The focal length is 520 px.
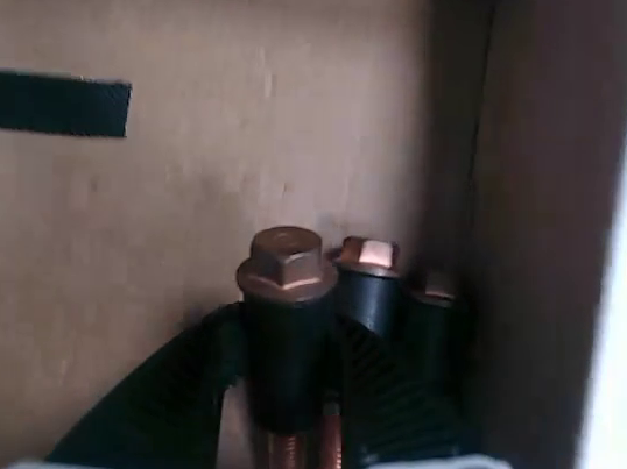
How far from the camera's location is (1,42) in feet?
0.528

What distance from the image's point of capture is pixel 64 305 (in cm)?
15.0

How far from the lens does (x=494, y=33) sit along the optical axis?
158 mm

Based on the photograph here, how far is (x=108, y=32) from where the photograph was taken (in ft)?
0.531

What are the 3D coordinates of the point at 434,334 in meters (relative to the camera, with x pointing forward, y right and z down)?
(0.139, 0.032, 0.026)

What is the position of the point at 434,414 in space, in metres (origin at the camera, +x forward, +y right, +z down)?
(0.094, 0.022, 0.033)

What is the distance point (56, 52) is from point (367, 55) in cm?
9.5

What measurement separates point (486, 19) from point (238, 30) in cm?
7.6

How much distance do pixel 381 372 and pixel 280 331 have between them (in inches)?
0.95

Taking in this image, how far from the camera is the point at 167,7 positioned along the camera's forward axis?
16.3 cm

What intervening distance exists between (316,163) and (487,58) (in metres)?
0.061

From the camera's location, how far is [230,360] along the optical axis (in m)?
0.113

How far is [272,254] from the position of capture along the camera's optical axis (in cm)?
11.2

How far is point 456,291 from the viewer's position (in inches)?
5.69

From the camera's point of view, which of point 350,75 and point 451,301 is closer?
point 451,301

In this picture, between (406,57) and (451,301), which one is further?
(406,57)

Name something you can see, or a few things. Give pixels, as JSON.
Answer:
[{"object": "box wall", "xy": [540, 225]}]
